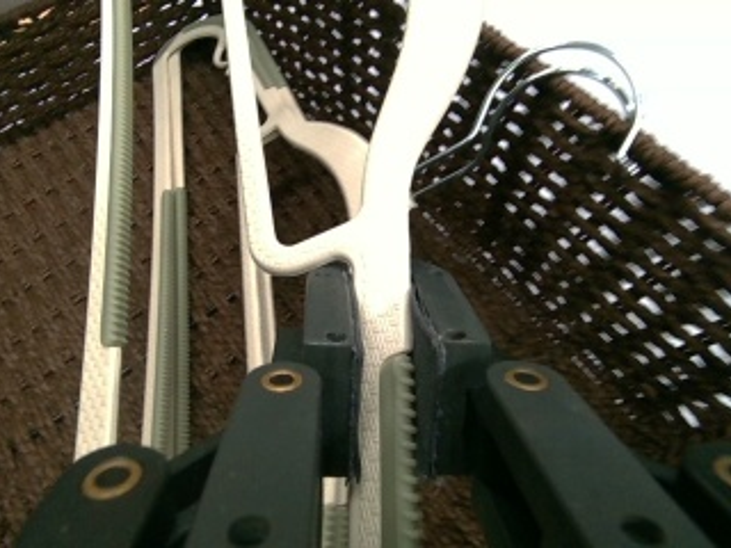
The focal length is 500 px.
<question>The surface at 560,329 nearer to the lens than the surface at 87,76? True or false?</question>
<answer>true</answer>
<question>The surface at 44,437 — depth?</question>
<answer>0.213 meters</answer>
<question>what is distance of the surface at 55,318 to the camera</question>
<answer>0.241 meters</answer>
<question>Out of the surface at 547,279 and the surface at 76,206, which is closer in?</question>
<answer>the surface at 547,279</answer>
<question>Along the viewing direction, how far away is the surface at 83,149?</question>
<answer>0.292 meters</answer>
